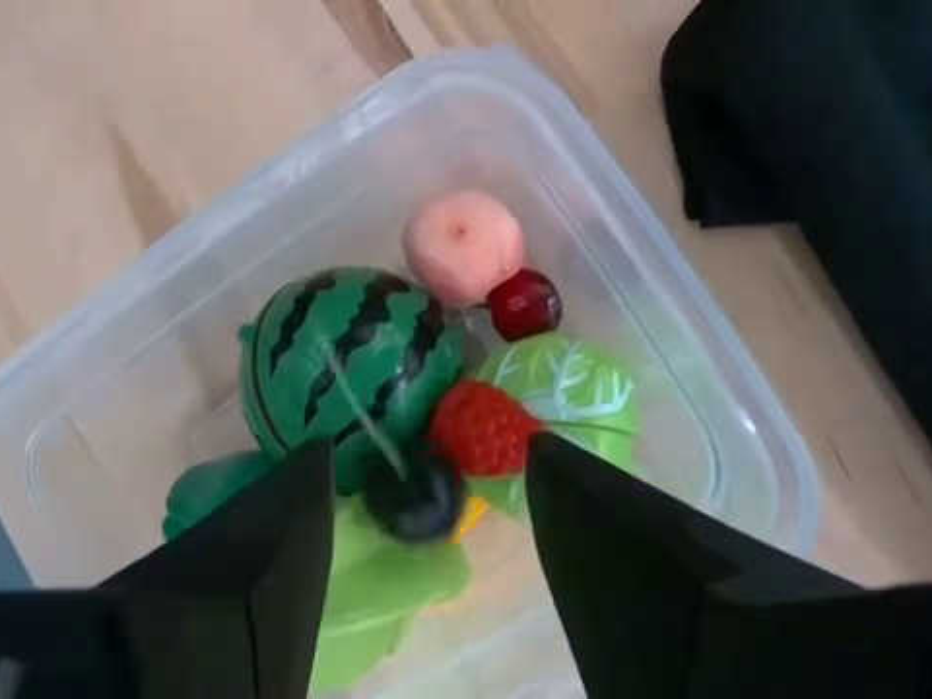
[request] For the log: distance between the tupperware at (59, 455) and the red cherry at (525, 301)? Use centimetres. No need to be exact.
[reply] 17cm
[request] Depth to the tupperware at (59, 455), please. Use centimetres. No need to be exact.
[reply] 23cm
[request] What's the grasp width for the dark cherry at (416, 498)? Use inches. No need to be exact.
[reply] 1in
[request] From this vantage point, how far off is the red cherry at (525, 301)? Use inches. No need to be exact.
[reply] 7in
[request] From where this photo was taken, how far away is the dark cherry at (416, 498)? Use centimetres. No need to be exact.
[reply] 14cm
